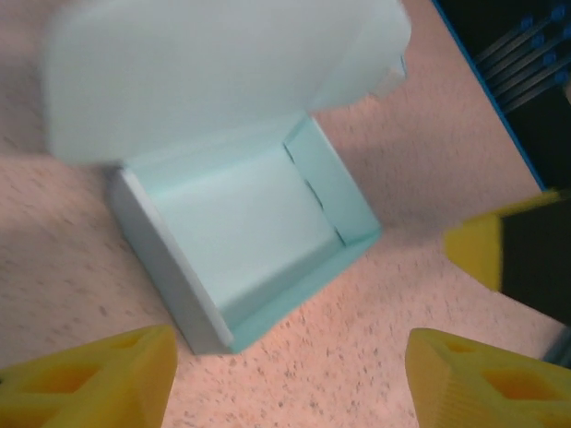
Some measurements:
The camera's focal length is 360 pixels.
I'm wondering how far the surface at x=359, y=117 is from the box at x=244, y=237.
about 8.1 inches

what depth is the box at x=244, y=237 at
about 9.7 inches

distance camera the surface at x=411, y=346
about 3.5 inches

